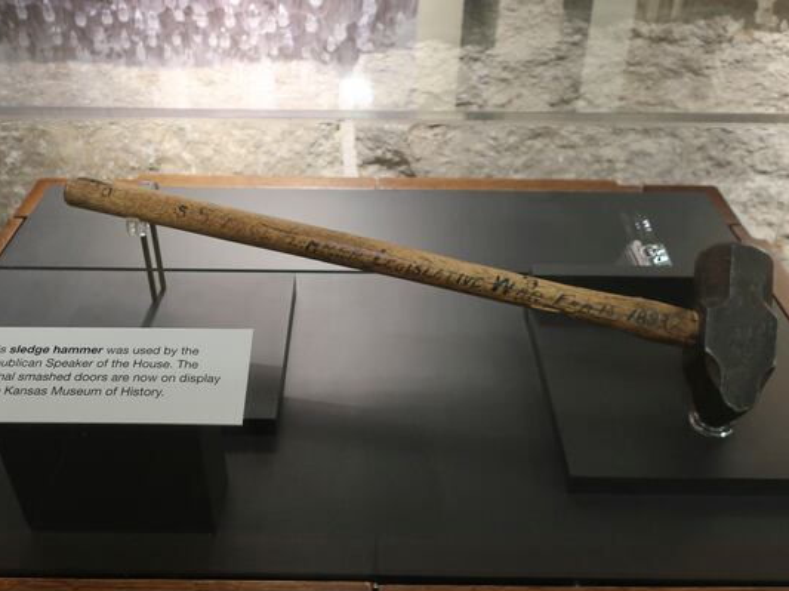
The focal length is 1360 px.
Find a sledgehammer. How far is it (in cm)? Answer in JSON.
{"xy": [703, 328], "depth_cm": 136.9}
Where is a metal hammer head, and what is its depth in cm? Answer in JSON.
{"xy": [730, 335], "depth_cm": 135.6}
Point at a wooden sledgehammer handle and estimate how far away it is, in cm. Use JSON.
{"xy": [388, 259], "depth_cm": 142.2}
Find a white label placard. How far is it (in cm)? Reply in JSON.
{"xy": [99, 375], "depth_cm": 129.1}
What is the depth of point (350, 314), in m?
1.582
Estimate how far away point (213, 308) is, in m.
1.557
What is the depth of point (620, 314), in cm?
140.3
